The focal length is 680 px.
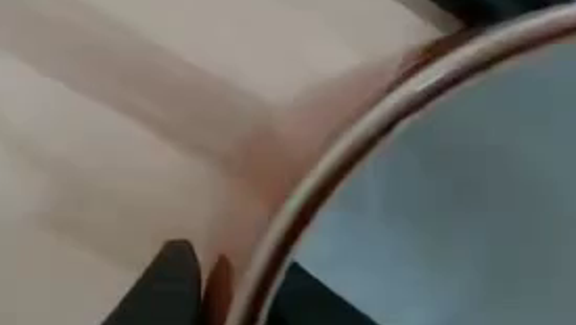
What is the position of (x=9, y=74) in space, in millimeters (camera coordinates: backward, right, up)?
(-206, -90, 28)

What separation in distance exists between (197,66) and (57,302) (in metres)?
0.096

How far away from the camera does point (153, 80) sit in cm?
23.2

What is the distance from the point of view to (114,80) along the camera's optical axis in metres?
0.224

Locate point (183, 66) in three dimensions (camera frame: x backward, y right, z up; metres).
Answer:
(-0.238, -0.038, 0.034)

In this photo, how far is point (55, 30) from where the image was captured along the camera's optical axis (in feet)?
0.700

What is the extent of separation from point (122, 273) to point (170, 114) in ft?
0.191

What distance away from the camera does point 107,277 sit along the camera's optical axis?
0.225 m

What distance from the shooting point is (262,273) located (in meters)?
0.085

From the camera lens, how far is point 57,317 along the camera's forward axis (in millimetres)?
216

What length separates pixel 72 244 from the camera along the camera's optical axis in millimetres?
218

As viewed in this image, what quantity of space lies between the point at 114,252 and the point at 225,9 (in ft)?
0.316

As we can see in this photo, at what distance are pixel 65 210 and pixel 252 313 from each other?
0.148 metres

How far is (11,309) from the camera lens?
0.208m

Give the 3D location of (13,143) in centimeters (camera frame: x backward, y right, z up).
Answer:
(-20.7, -8.9, 0.6)

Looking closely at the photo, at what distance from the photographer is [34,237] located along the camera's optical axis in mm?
211
